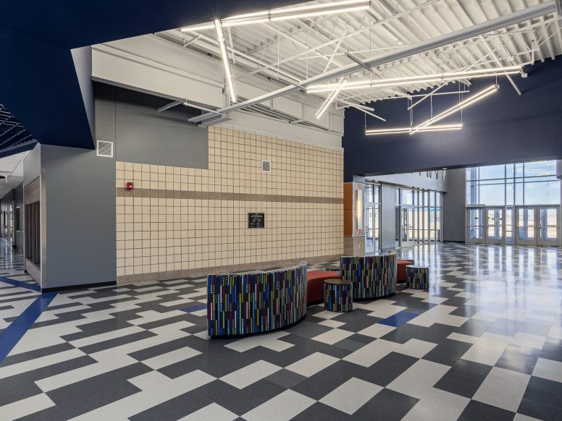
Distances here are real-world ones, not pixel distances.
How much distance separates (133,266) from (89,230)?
48.9 inches

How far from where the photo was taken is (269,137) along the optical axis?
10741mm

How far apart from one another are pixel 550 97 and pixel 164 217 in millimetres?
9899

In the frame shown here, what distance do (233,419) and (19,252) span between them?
17.1m

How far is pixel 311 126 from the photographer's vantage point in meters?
11.9

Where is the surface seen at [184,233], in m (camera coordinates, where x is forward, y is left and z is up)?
(8.57, 2.41, -0.57)

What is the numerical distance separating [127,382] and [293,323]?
2.36 meters

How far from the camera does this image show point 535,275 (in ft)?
30.9

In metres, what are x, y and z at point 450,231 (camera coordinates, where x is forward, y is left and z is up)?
(22.36, -10.22, -1.34)

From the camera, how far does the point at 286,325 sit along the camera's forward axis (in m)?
4.58

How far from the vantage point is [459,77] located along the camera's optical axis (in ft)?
23.6

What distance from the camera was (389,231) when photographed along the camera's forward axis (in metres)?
16.3

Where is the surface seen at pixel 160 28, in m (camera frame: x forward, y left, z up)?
(2.96, 1.02, 1.53)

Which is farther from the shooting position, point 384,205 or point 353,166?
point 384,205

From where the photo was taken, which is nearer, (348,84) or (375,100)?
(348,84)

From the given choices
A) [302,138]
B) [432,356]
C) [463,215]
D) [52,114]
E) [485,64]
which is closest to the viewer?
[432,356]

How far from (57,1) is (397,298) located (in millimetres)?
6193

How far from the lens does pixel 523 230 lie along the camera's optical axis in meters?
20.1

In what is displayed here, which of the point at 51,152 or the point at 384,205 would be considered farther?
the point at 384,205

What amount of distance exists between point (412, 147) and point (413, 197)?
30.5ft

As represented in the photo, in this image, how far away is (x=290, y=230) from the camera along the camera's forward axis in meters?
11.2

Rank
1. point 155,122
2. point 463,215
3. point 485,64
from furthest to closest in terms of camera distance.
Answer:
point 463,215, point 485,64, point 155,122

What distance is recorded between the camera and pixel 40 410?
2.42 metres
